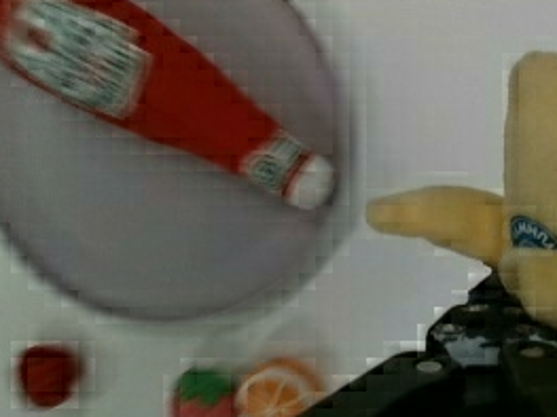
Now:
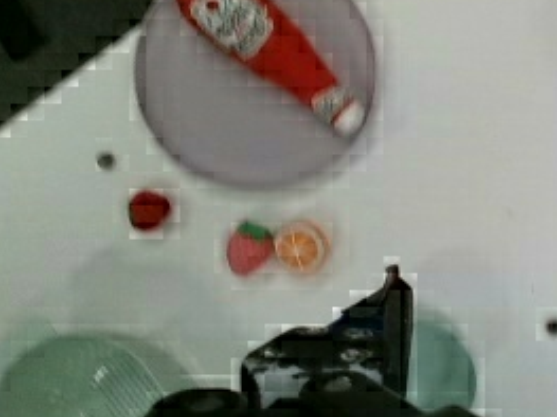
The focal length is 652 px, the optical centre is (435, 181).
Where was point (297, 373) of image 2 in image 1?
on the gripper
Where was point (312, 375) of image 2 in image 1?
on the gripper
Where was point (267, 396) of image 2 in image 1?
on the gripper
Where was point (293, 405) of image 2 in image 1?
on the gripper
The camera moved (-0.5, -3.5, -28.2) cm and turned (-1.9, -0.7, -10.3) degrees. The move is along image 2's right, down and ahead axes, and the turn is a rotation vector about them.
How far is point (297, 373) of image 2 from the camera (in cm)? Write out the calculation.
In image 1: it moves with the camera, so can't triangulate
Depth ≈ 10.6 cm
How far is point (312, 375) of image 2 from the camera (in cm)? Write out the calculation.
In image 1: it moves with the camera, so can't triangulate
Depth ≈ 10.6 cm
